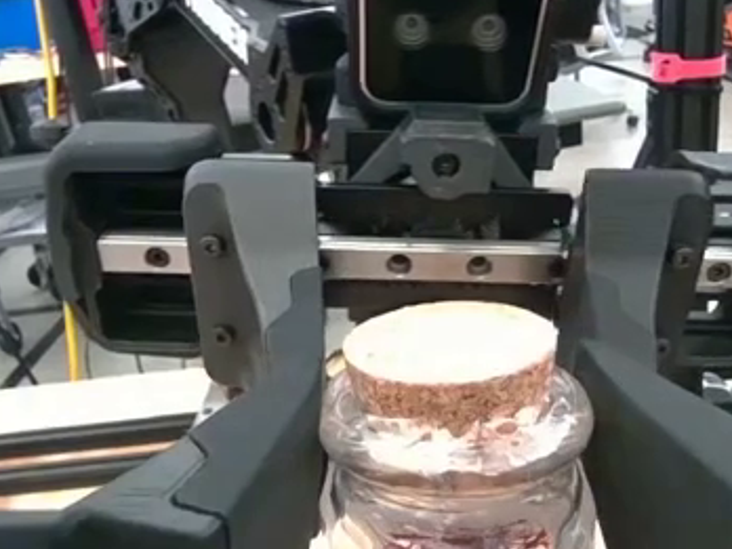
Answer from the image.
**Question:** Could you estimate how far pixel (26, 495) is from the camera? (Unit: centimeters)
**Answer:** 64.6 centimeters

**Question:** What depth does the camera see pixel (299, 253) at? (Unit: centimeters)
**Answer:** 14.2 centimeters

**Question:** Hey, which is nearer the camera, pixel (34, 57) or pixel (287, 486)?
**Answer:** pixel (287, 486)

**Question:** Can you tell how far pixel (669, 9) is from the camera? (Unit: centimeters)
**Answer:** 44.3 centimeters

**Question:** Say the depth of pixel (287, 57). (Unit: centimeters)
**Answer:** 27.0 centimeters

